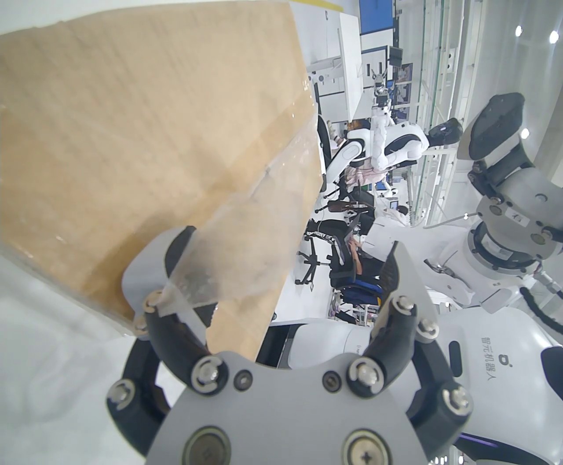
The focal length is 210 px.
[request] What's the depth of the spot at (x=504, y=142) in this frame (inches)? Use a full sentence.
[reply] The camera is separated from the spot at (x=504, y=142) by 6.0 in.
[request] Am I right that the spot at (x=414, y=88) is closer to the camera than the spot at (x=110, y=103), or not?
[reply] No
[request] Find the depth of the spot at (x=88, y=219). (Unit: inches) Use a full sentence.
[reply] In this image, the depth of the spot at (x=88, y=219) is roughly 2.9 in.
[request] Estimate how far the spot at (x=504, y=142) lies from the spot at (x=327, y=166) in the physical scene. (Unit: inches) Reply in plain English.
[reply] Straight-line distance, the spot at (x=327, y=166) to the spot at (x=504, y=142): 79.6 in.
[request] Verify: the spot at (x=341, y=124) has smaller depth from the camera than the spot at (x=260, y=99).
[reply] No
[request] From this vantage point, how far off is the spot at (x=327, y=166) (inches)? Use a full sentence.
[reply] The range from the camera to the spot at (x=327, y=166) is 81.7 in.
